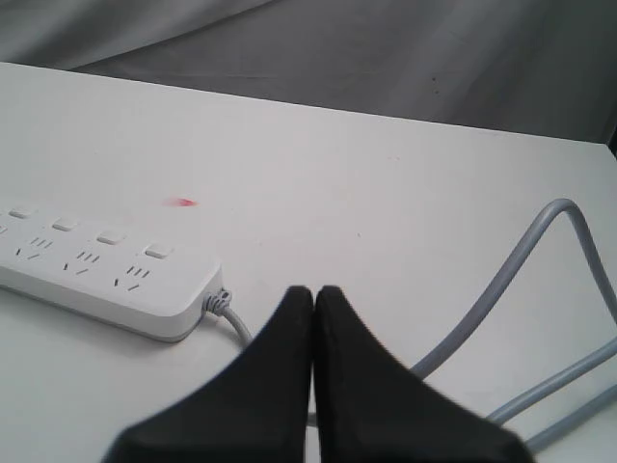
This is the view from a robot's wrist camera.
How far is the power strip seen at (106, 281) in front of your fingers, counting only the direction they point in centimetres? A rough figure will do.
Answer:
It's 19cm.
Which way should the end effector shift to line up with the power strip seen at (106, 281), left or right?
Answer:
Left, as far as I can tell.
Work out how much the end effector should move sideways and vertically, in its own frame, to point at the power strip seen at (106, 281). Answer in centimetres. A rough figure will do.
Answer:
Move 14cm left and 9cm down.
